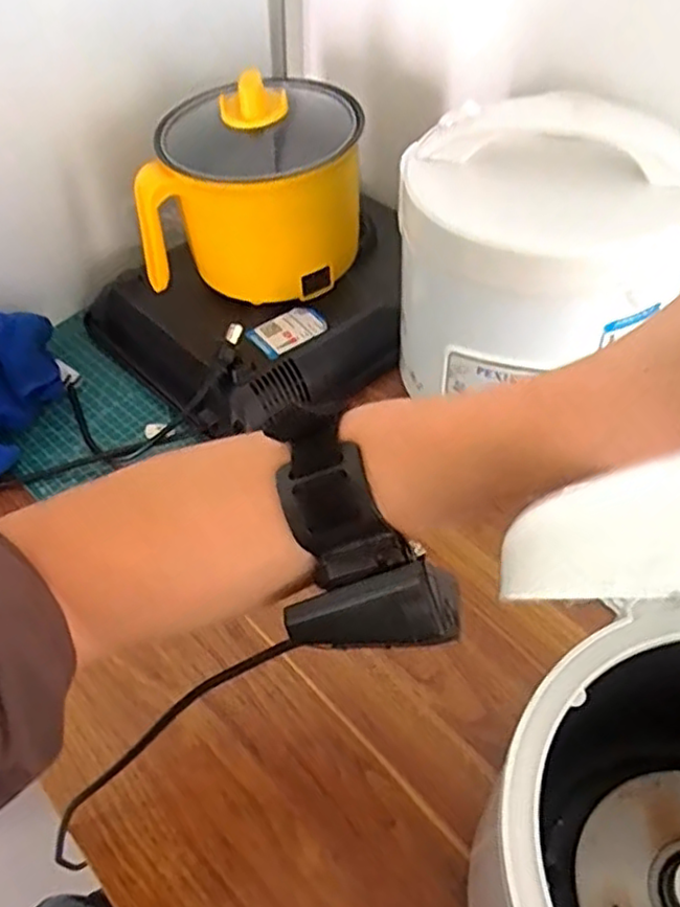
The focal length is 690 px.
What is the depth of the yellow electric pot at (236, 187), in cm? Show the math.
Edges: (251, 70), (251, 305)
Physical span ≈ 20.9 cm
Apparent span = 305 − 70 = 235 px
Depth = focal length × physical span / apparent span = 690 × 20.9 / 235 = 61.4 cm
